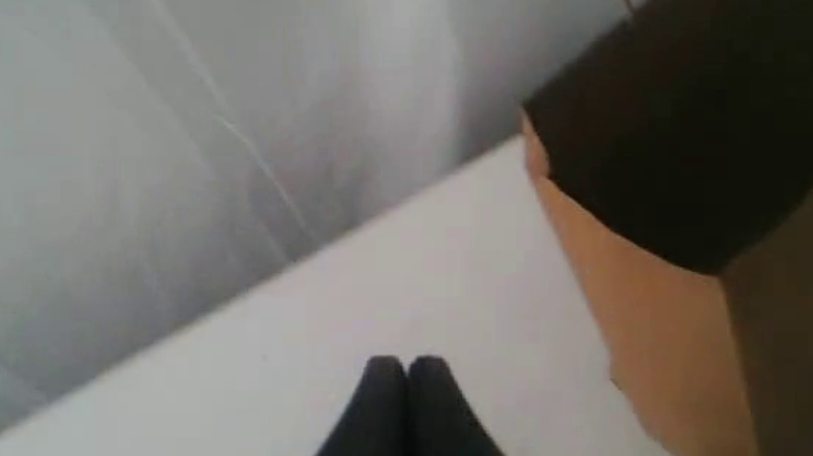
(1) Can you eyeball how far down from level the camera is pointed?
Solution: About 43 deg.
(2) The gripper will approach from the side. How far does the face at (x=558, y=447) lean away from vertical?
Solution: About 90 deg.
